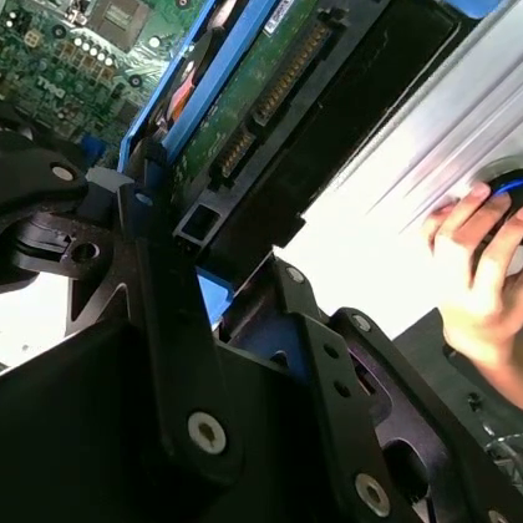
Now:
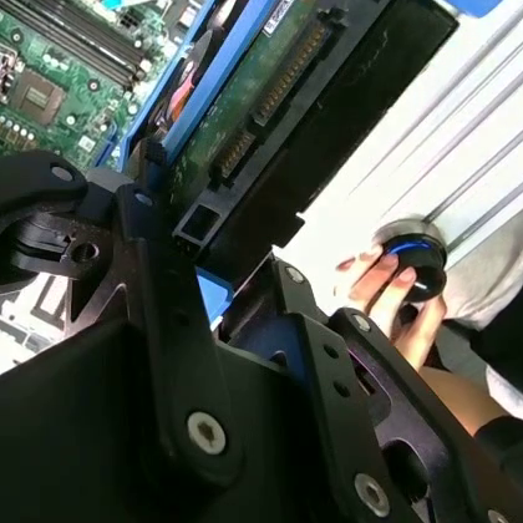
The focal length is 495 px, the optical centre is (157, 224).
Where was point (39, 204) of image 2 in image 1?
on the gripper
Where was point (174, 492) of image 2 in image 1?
on the gripper
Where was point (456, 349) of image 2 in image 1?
hidden
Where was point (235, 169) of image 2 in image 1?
moved
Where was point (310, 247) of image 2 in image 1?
[403, 189]
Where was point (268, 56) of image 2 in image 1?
moved
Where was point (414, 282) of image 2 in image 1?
out of view
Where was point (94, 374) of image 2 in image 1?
on the gripper
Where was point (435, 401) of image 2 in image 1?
on the gripper
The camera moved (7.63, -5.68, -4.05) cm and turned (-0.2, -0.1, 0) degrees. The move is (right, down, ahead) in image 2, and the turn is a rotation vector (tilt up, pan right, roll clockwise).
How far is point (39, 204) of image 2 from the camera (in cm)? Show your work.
Match in image 1: it moves with the camera, so can't triangulate
Estimated depth ≈ 10.0 cm
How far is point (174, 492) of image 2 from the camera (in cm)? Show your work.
Match in image 1: it moves with the camera, so can't triangulate
Estimated depth ≈ 6.1 cm
